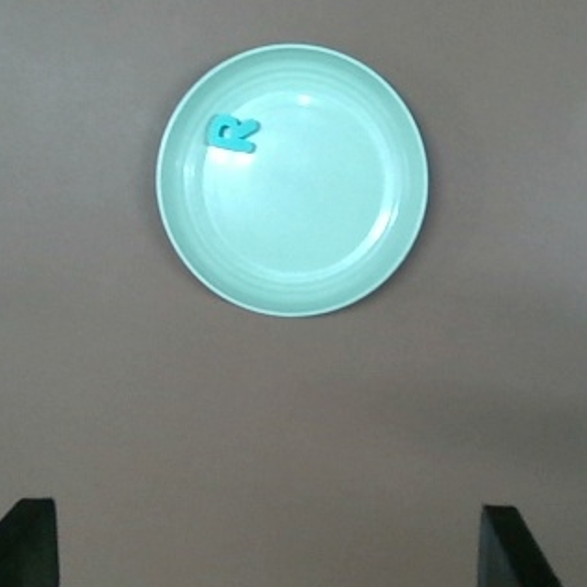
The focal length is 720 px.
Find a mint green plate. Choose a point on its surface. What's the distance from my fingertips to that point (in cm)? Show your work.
Where the fingertips would meet: at (270, 540), depth ~ 16.4 cm
Mint green plate: at (291, 160), depth ~ 54.8 cm
Ahead = object depth - fingertip depth = 54.8 - 16.4 = 38.4 cm
Right of the fingertips ~ -0.8 cm
Down from the fingertips ~ -14.5 cm
Total distance = sqrt(ahead**2 + right**2 + down**2) = sqrt(38.4**2 + (-0.8)**2 + (-14.5)**2) = 41.1 cm
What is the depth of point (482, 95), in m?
0.55
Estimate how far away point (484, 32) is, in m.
0.54
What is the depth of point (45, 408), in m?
0.57
